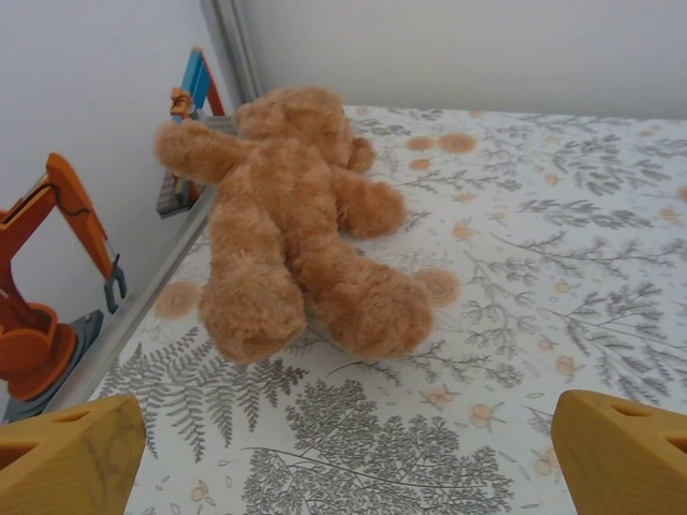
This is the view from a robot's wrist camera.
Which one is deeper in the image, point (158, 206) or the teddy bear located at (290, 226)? Point (158, 206)
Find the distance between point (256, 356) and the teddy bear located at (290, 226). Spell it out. Eleven centimetres
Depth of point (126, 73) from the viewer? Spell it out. Forty centimetres
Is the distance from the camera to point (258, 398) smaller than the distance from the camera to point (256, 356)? No
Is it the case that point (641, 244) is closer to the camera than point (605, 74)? Yes
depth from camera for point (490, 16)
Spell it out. Forty-seven centimetres
